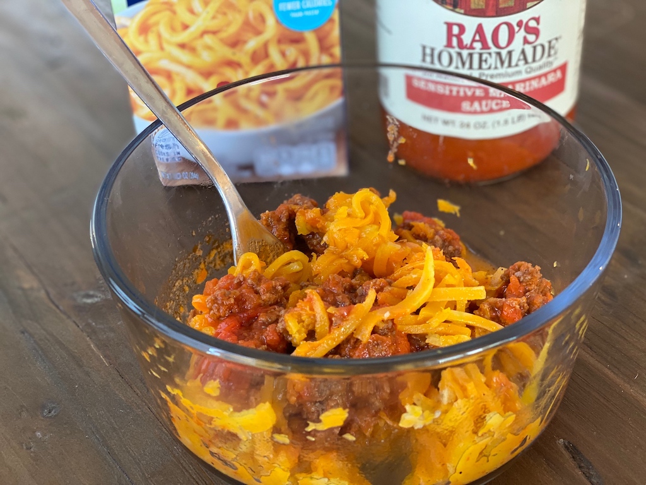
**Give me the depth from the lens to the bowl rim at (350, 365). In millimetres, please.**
321 mm

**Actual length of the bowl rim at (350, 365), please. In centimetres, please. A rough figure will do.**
15 cm

